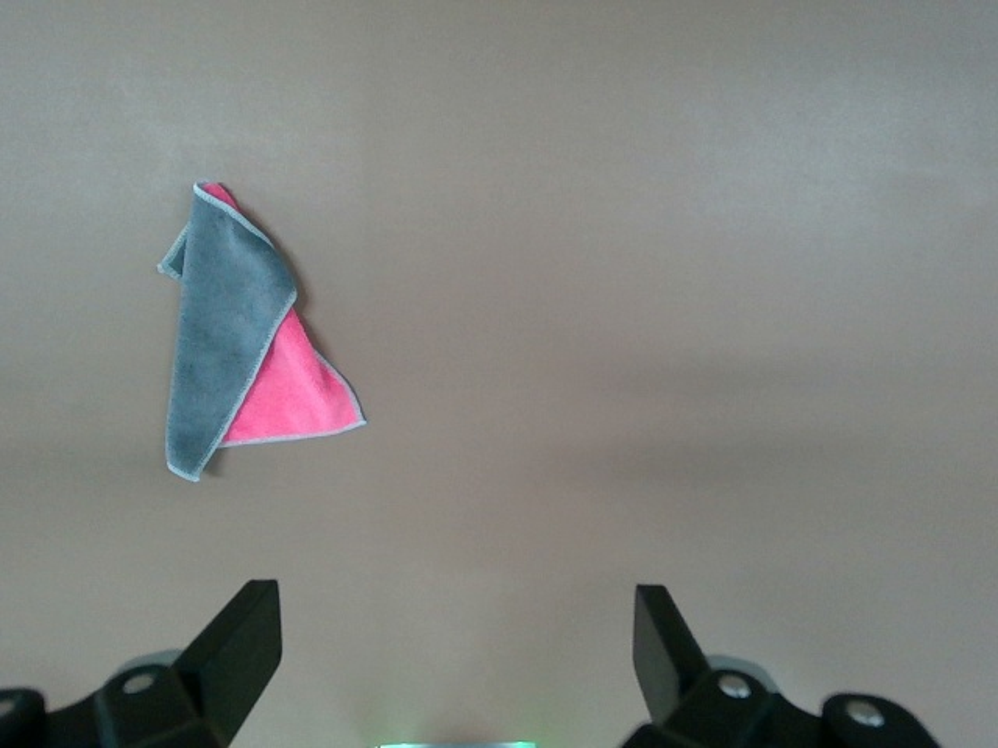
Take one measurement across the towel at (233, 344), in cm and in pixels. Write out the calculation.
Actual size ~ 21.3 cm
Opposite edges: (190, 213), (266, 441)
Apparent size = sqrt((266 - 190)**2 + (441 - 213)**2) = 240 px
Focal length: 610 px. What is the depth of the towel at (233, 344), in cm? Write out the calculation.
Distance from the camera = focal length * actual size / apparent size = 610 * 21.3 / 240 = 54.1 cm
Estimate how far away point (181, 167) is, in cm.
51.5
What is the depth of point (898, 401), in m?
0.596
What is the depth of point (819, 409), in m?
0.595
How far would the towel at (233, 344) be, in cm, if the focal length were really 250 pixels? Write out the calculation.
Distance from the camera = focal length * actual size / apparent size = 250 * 21.3 / 240 = 22.2 cm
